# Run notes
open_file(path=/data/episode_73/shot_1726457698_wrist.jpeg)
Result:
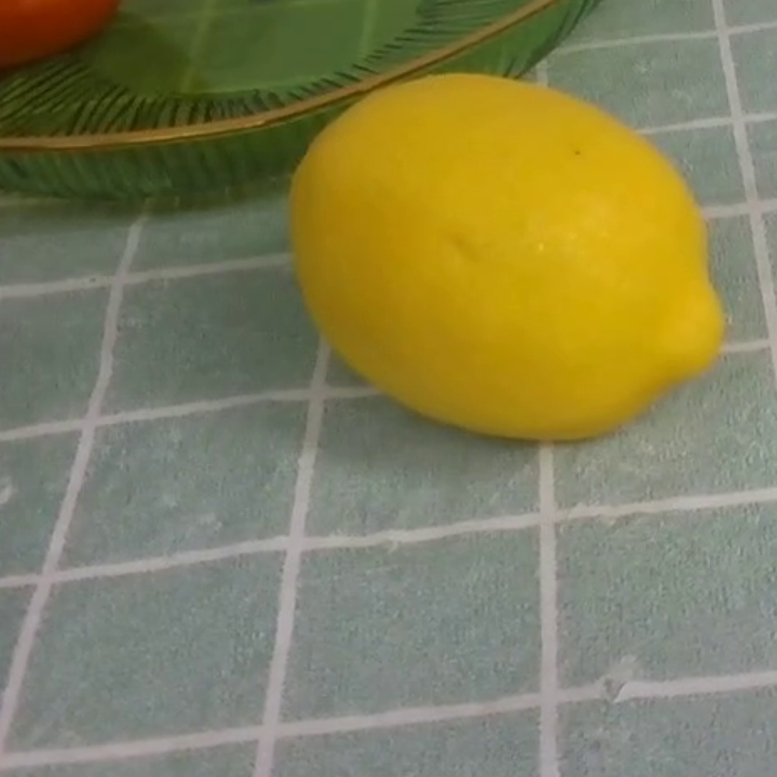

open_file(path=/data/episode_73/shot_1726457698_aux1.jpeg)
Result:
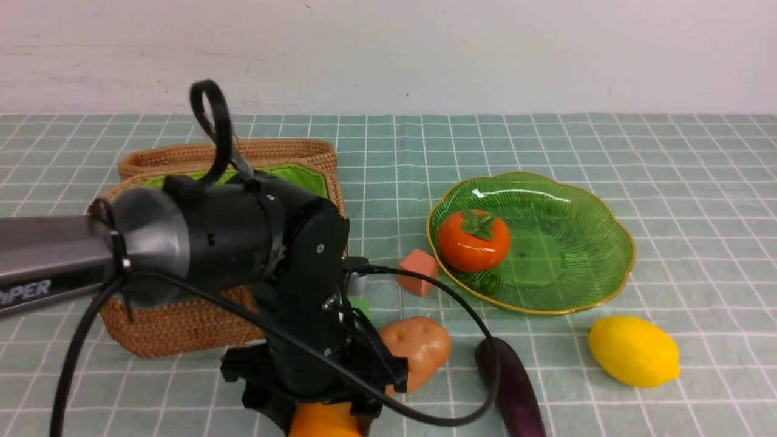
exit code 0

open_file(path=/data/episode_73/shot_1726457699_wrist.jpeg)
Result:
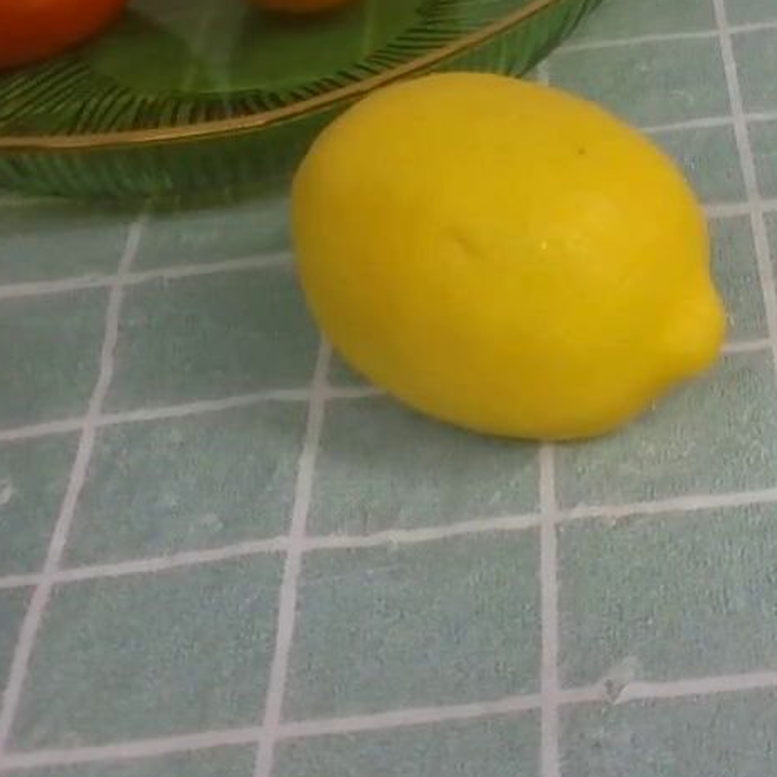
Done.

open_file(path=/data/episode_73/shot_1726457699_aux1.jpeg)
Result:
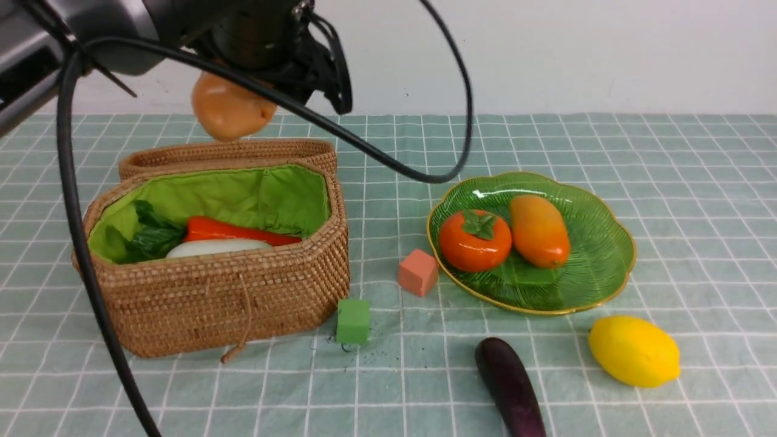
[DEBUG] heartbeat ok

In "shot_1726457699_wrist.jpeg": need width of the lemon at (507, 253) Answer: 7.6 cm
